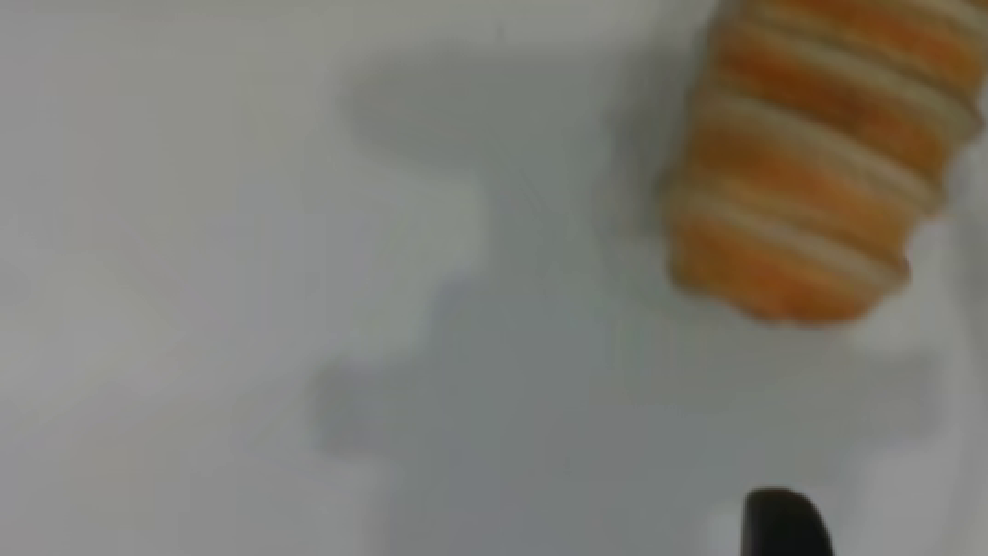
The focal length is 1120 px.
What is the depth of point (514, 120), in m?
0.286
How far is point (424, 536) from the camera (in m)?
0.295
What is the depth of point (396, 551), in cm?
29.5
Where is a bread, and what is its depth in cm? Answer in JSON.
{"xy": [865, 102], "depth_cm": 24.6}
